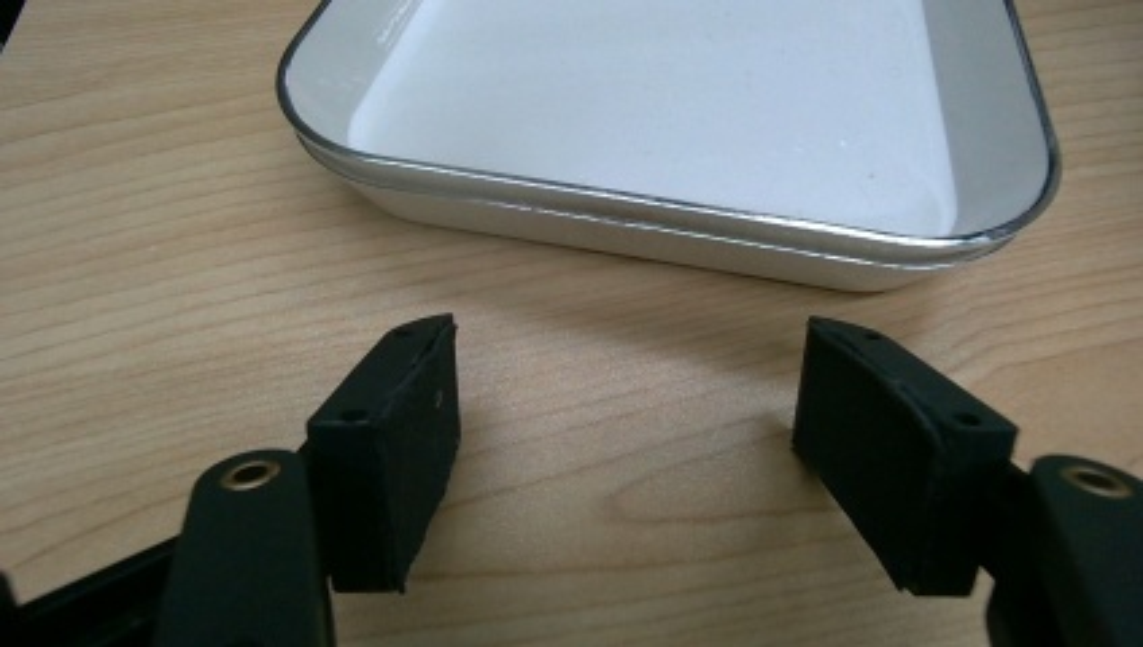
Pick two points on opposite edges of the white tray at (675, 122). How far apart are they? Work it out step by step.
Actual size ~ 14.4 cm
Opposite edges: (305, 145), (1055, 145)
Size in the image = 1055 - 305 = 750 px
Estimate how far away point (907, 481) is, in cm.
6.8
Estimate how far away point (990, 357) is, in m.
0.124
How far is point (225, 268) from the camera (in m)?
0.132
